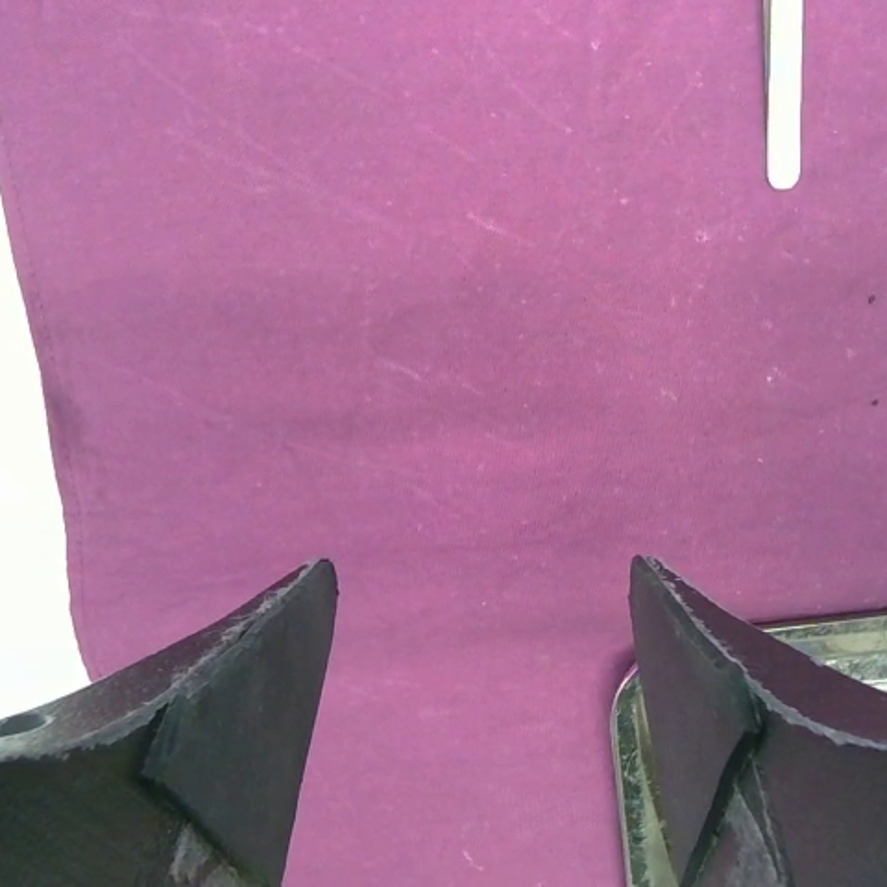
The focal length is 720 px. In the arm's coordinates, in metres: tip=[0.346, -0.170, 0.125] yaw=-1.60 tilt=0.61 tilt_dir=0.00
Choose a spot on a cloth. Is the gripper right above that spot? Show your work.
Cloth: pixel (435, 296)
Spot straight below the gripper: (503, 447)
Error right in the image ≈ -0.023 m
Error up in the image ≈ 0.052 m
Image right, in the arm's axes = (cos(yaw), sin(yaw)) = (cos(-1.60), sin(-1.60)) = (-0.029, -1.000)
Image up, in the arm's axes = (-sin(yaw), cos(yaw)) = (1.000, -0.029)
Move = error right · image right + error up · image up = -0.023 · (-0.029, -1.000) + 0.052 · (1.000, -0.029) = (0.053, 0.021) m
New position = tip + move = (0.346, -0.170) + (0.053, 0.021) = (0.399, -0.149) m
Distance to move = √(0.053² + 0.021²) = 0.057 m
Lined up (within 0.02 m)? 0.057 ≥ 0.02, so no
